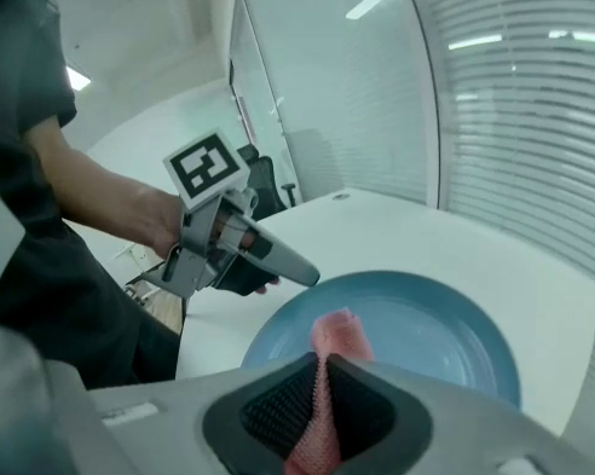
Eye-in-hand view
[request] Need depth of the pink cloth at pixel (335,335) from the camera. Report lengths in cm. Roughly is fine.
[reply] It's 11 cm away.
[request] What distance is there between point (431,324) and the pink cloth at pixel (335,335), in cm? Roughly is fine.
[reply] approx 12 cm
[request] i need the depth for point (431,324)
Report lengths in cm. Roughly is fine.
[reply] I'd say 15 cm.
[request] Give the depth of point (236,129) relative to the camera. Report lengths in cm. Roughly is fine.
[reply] The camera is 251 cm from point (236,129).
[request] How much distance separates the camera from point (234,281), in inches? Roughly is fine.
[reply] Its depth is about 8 in.
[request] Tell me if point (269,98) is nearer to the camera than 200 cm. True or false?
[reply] true
